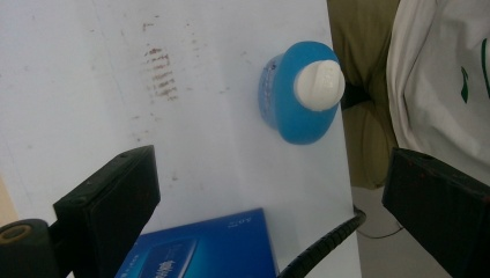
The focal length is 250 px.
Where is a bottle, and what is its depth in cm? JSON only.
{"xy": [303, 99], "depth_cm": 17.2}
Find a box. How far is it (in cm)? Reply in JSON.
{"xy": [202, 248], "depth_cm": 32.0}
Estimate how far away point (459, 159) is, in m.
0.394
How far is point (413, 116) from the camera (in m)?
0.428
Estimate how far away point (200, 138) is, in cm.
36.5
